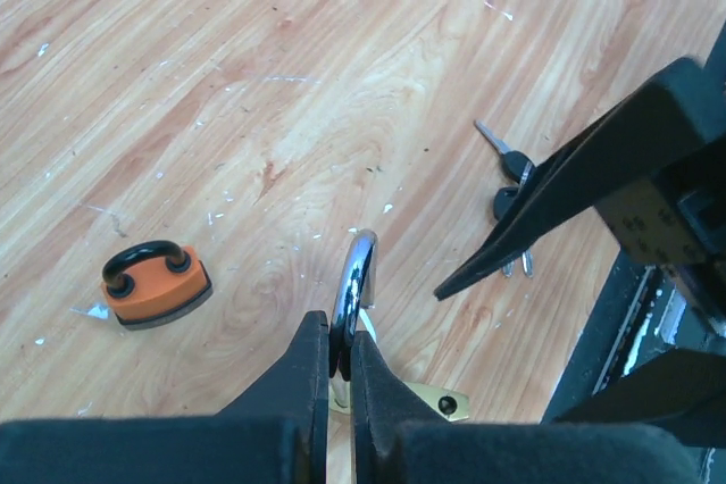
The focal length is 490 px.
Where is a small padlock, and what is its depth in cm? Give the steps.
Pixel: (157, 284)
Edges: (109, 305), (199, 260)
Apparent size = sqrt((199 - 109)^2 + (305 - 260)^2) = 101 px
Real size ≈ 4.2 cm
Depth = focal length * real size / apparent size = 490 * 4.2 / 101 = 20.4 cm
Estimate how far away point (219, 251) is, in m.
0.264
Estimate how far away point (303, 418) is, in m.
0.081
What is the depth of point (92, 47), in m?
0.285
